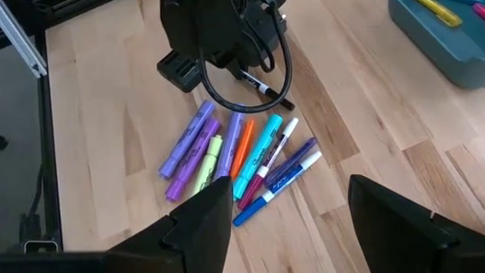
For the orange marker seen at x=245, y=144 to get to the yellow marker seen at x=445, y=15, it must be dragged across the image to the right.
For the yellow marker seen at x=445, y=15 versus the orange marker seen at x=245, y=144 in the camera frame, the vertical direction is up.
